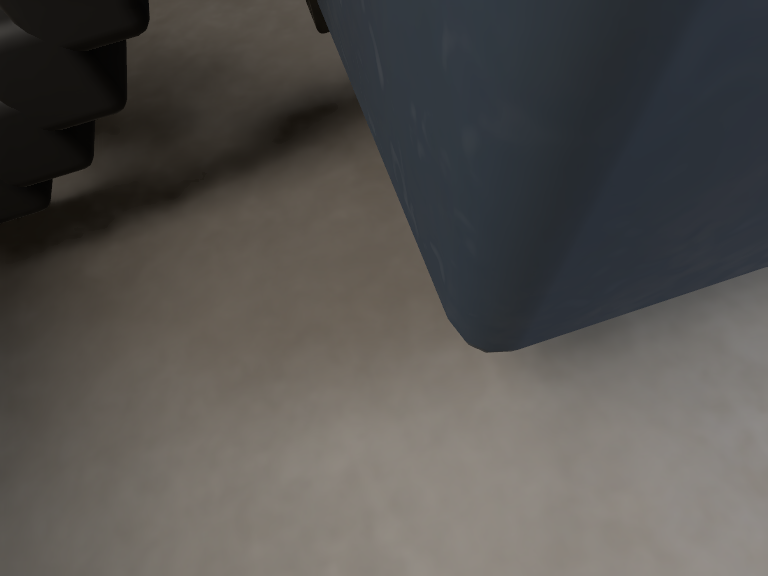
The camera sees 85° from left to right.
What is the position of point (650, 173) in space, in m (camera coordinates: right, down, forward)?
(0.095, -0.041, 0.150)

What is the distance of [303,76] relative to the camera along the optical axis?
0.819 metres

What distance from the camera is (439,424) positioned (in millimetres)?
501

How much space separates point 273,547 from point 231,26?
996mm

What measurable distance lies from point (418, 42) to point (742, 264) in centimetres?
27.3

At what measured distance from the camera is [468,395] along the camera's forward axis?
0.513m

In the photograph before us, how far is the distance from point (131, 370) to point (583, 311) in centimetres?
57.3

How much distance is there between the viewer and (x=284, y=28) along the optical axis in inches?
35.34

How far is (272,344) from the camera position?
22.51 inches

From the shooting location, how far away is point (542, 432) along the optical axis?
48.5 cm

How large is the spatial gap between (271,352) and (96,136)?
600 mm

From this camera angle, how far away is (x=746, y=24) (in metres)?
0.103

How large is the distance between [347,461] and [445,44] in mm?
456

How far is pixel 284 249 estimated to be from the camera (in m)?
0.640

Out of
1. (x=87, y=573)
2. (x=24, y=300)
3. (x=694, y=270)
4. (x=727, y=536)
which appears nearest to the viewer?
(x=694, y=270)

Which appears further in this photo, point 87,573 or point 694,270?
point 87,573

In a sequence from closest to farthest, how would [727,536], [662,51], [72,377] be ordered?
[662,51] → [727,536] → [72,377]

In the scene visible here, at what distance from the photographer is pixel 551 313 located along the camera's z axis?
0.842 feet

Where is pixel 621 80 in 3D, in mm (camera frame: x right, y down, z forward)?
(62, -55, 111)

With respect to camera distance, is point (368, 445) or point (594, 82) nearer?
point (594, 82)

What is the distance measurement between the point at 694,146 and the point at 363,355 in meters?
0.449

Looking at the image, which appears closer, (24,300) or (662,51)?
(662,51)

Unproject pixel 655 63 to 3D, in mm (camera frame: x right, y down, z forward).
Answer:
(69, -57, 107)
